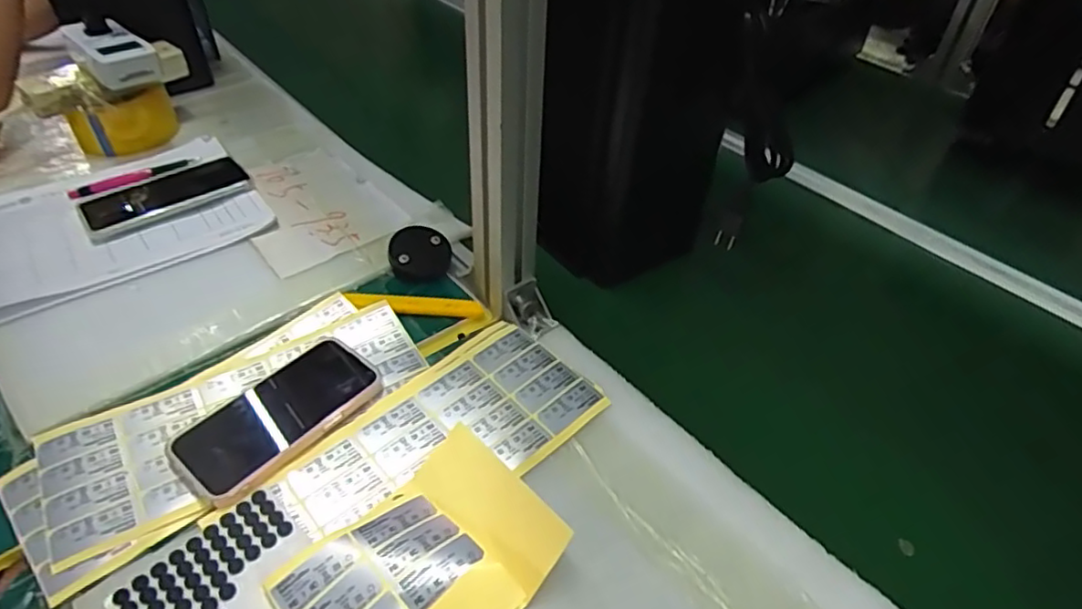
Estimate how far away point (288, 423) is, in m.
0.489
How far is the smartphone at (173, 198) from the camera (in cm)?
69.3
